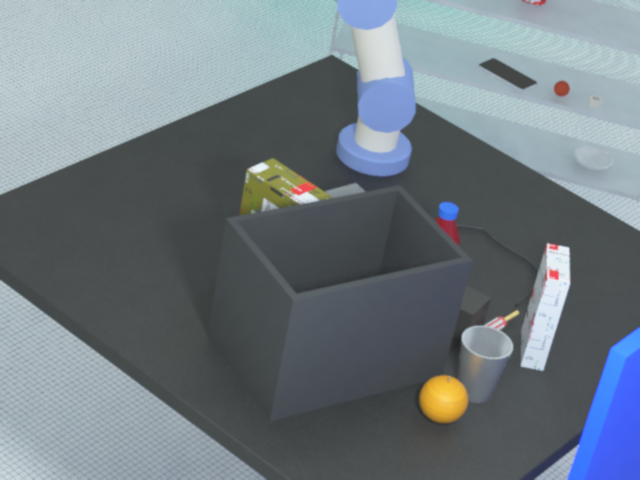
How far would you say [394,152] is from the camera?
3000mm

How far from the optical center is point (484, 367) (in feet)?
8.114

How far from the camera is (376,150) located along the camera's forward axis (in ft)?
9.806

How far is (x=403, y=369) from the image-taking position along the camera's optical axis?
2503 mm

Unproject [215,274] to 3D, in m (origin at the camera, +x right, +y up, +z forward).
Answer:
(-0.166, -0.055, 2.679)

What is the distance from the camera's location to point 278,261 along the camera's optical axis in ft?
8.247

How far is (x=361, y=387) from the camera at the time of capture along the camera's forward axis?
2477mm

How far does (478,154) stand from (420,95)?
147.8cm

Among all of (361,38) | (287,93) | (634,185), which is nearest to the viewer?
(361,38)

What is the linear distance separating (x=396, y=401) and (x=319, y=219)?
0.292 meters

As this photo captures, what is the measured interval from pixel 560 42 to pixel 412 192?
2123 mm

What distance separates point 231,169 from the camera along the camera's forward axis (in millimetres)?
2934

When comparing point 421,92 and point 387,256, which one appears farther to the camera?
point 421,92

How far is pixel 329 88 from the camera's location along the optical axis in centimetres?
321.8

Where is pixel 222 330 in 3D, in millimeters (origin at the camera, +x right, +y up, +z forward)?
(-144, -134, 2498)

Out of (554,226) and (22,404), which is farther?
(22,404)

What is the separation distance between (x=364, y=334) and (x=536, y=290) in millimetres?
338
